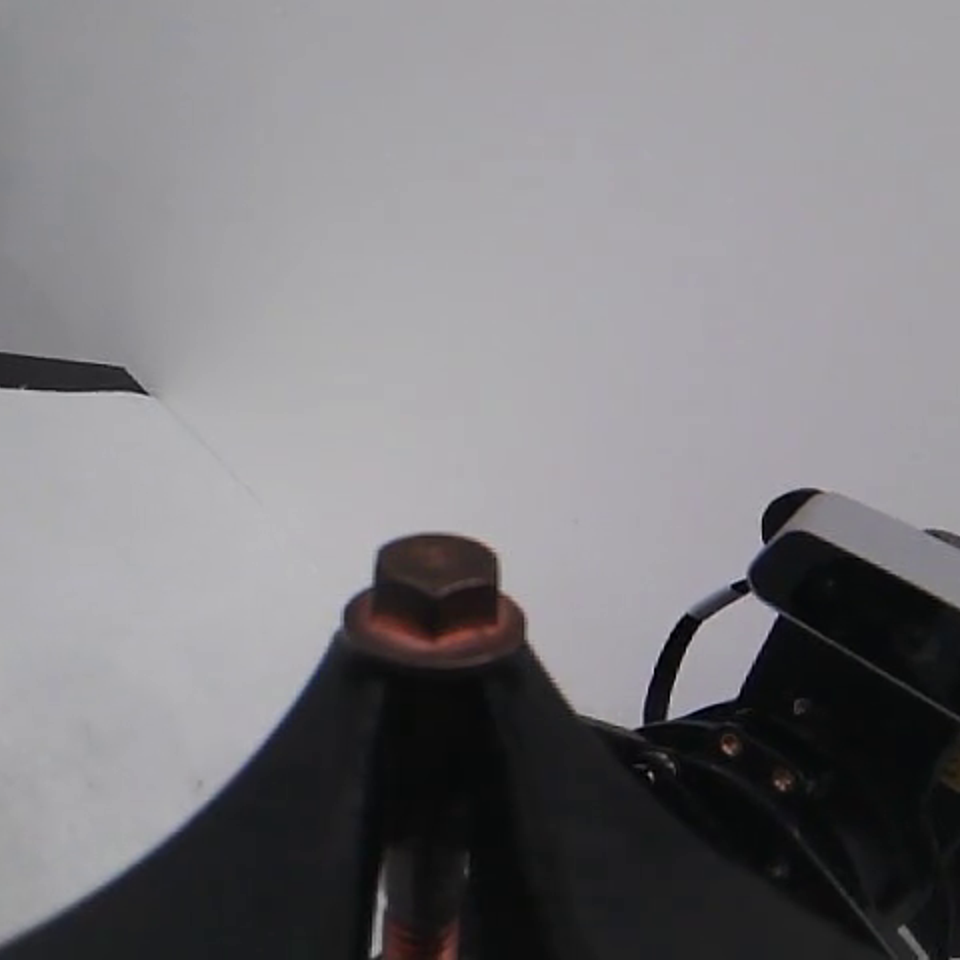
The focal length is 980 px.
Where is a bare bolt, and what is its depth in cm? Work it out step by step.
Location: (437, 585)
Edges: (375, 586), (499, 586)
Span in pixels = 499 - 375 = 124 px
Real span ≈ 1.3 cm
Depth = focal length · real span / span in pixels = 980 · 1.3 / 124 = 10.3 cm
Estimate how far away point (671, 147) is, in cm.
68.3
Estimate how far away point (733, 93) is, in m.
0.66
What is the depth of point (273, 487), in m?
0.87
